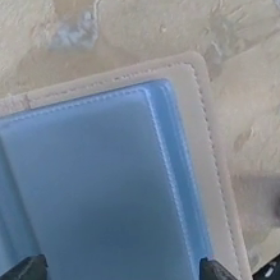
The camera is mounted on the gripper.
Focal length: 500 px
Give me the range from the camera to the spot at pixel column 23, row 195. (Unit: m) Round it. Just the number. 0.17
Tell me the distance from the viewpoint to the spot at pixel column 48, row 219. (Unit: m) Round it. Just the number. 0.17
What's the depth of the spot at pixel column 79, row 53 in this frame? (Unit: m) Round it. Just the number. 0.19
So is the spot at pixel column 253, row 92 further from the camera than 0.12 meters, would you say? Yes
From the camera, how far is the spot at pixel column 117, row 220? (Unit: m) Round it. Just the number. 0.17
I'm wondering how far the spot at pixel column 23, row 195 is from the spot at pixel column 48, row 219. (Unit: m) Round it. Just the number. 0.01
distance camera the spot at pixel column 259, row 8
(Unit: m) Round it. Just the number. 0.24
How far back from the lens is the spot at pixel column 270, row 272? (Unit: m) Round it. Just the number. 0.25
